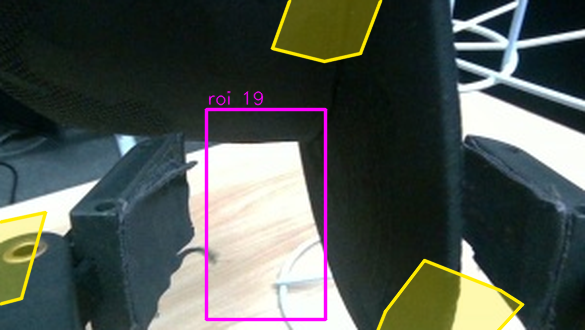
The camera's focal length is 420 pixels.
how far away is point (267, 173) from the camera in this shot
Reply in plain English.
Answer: I'd estimate 479 millimetres.
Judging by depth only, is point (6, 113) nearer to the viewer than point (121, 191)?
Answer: No
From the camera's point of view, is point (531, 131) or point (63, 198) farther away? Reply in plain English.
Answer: Point (531, 131) lies farther out.
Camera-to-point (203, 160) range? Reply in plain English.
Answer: 508 millimetres or so.
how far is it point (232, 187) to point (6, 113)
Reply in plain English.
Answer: ~1817 millimetres
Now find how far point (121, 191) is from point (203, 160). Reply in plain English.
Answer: approx 437 millimetres
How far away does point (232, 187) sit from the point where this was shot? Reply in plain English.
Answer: Somewhere near 459 millimetres.
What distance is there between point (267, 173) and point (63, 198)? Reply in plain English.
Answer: About 222 millimetres.
